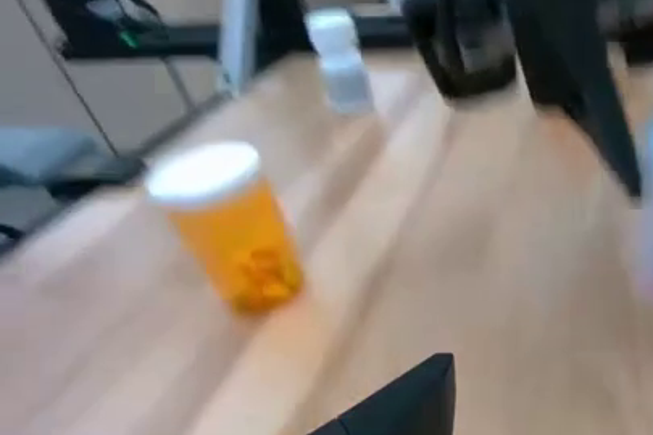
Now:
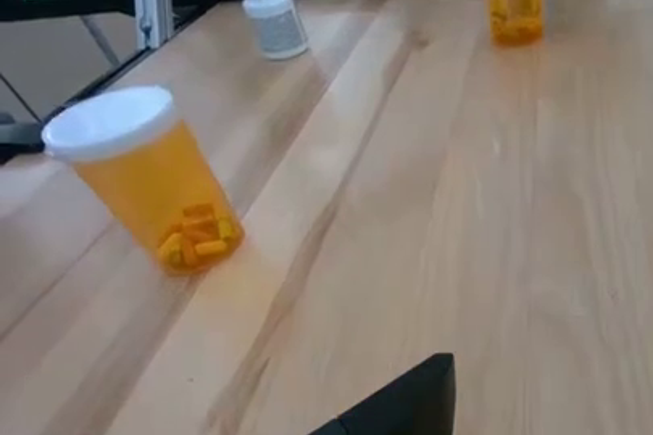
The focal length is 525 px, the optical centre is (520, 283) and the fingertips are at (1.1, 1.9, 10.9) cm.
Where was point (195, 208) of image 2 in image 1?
[262, 252]
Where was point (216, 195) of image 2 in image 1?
[284, 245]
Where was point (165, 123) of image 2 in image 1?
[250, 179]
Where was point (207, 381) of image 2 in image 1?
[265, 419]
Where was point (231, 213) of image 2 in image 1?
[294, 260]
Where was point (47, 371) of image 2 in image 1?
[119, 397]
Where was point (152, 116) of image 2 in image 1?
[240, 172]
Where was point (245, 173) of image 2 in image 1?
[307, 221]
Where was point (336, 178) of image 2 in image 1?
[390, 232]
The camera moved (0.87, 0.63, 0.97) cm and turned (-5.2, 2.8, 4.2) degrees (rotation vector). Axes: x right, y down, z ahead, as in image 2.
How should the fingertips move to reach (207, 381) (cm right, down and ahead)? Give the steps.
Match in image 1: (265, 419)
Lens distortion: small
With the camera's turn undone = (265, 419) rotated by (5.2, -2.8, -4.2) degrees = (247, 391)
Disparity in x = 247 − 207 = 40 px
Pixels from centre = 247 − 520 = -273 px
Depth = (focal length × move right − pixels from centre × move ahead) / disparity = (525 × 0.87 − (-273) × 0.97) / 40 = (456.75 − (-264.81)) / 40 = 721.56 / 40 = 18.0 cm
Right of the camera = (x − centre x) × depth / focal length = (207 − 520) × 18.0 / 525 = -10.7 cm
Down from the camera = (y − centre y) × depth / focal length = (381 − 283) × 18.0 / 525 = 3.4 cm
From the fingertips = (right, down, depth) − fingertips = (-10.7, 3.4, 18.0) − (1.1, 1.9, 10.9) = (-11.8, 1.5, 7.1) cm
Between the fingers? no
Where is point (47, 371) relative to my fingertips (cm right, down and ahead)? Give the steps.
Match in image 1: (119, 397)
Lens distortion: small
With the camera's turn undone = (119, 397) rotated by (5.2, -2.8, -4.2) degrees = (93, 382)
Disparity in x = 93 − 47 = 46 px
Pixels from centre = 93 − 520 = -427 px
Depth = (focal length × move right − pixels from centre × move ahead) / disparity = (525 × 0.87 − (-427) × 0.97) / 46 = (456.75 − (-414.19)) / 46 = 870.94 / 46 = 18.9 cm
Right of the camera ≈ -17.2 cm
Down from the camera ≈ 3.2 cm
From the fingertips = (right, down, depth) − fingertips = (-17.2, 3.2, 18.9) − (1.1, 1.9, 10.9) = (-18.3, 1.3, 8.0) cm
Between the fingers? no
